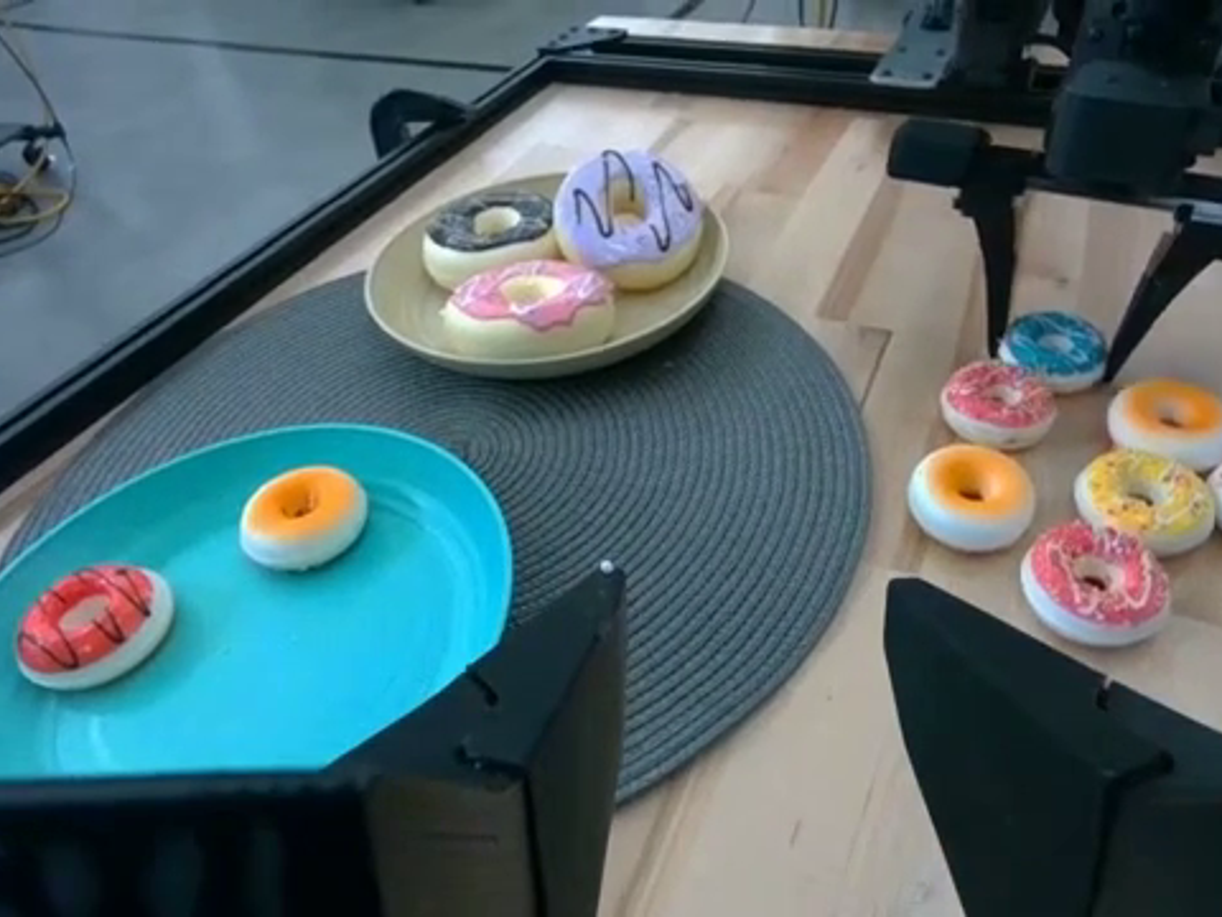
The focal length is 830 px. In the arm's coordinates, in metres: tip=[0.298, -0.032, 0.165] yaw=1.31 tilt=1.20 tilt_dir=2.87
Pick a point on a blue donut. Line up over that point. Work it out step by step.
Blue donut: at (1055, 345)
Spot straight below the gripper: below the image
Error right in the image ≈ 0.159 m
Error up in the image ≈ 0.253 m
Image right, in the arm's axes = (cos(yaw), sin(yaw)) = (cos(1.31), sin(1.31)) = (0.258, 0.966)
Image up, in the arm's axes = (-sin(yaw), cos(yaw)) = (-0.966, 0.258)
Move = error right * image right + error up * image up = 0.159 * (0.258, 0.966) + 0.253 * (-0.966, 0.258) = (-0.203, 0.219) m
Target = tip + move = (0.298, -0.032) + (-0.203, 0.219) = (0.095, 0.187) m
Distance to move = sqrt((-0.203)^2 + 0.219^2) = 0.299 m
Lined up to begin with (within 0.02 m)? 0.299 >= 0.02, so no
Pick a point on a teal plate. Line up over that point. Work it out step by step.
Teal plate: at (296, 661)
Spot straight below the gripper: below the image
Error right in the image ≈ -0.152 m
Error up in the image ≈ 0.107 m
Image right, in the arm's axes = (cos(yaw), sin(yaw)) = (cos(1.31), sin(1.31)) = (0.258, 0.966)
Image up, in the arm's axes = (-sin(yaw), cos(yaw)) = (-0.966, 0.258)
Move = error right * image right + error up * image up = -0.152 * (0.258, 0.966) + 0.107 * (-0.966, 0.258) = (-0.143, -0.119) m
Target = tip + move = (0.298, -0.032) + (-0.143, -0.119) = (0.155, -0.151) m
Distance to move = sqrt((-0.143)^2 + (-0.119)^2) = 0.186 m
Lined up to begin with (within 0.02 m)? 0.186 >= 0.02, so no
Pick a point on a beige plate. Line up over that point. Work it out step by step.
Beige plate: at (406, 294)
Spot straight below the gripper: below the image
Error right in the image ≈ -0.167 m
Error up in the image ≈ 0.334 m
Image right, in the arm's axes = (cos(yaw), sin(yaw)) = (cos(1.31), sin(1.31)) = (0.258, 0.966)
Image up, in the arm's axes = (-sin(yaw), cos(yaw)) = (-0.966, 0.258)
Move = error right * image right + error up * image up = -0.167 * (0.258, 0.966) + 0.334 * (-0.966, 0.258) = (-0.366, -0.075) m
Target = tip + move = (0.298, -0.032) + (-0.366, -0.075) = (-0.068, -0.107) m
Distance to move = sqrt((-0.366)^2 + (-0.075)^2) = 0.374 m
Lined up to begin with (within 0.02 m)? 0.374 >= 0.02, so no
